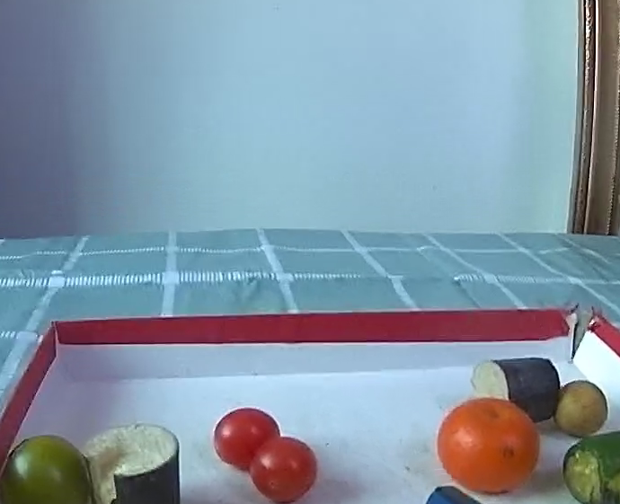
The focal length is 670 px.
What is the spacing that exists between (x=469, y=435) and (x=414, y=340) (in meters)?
0.116

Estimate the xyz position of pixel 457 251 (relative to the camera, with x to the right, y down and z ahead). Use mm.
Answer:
(150, -3, 670)

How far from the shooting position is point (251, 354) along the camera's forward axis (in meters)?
0.367

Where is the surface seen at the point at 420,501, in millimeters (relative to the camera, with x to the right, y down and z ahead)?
(49, 103, 266)

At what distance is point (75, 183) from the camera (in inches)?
49.14

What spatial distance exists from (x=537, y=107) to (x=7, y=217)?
1.050m

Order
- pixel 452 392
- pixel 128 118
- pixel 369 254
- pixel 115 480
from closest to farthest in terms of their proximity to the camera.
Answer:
pixel 115 480
pixel 452 392
pixel 369 254
pixel 128 118

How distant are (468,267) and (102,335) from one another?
1.208 feet

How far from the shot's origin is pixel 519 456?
0.265m

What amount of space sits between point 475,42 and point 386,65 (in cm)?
16.5

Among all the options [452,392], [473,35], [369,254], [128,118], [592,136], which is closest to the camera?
[452,392]

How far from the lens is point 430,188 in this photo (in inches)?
47.00

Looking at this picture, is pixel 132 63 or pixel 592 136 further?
pixel 132 63

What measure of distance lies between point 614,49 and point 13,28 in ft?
3.594

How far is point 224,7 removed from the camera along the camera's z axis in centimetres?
114.8

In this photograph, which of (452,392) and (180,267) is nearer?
(452,392)

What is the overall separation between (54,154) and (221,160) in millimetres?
336

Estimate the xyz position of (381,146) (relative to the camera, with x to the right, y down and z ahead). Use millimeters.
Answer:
(129, -188, 1185)

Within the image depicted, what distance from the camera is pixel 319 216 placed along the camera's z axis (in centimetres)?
122.9

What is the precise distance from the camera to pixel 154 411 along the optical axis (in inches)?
12.82

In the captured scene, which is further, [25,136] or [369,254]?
[25,136]

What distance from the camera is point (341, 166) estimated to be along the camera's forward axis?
1202 mm

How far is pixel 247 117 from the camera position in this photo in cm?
119.6
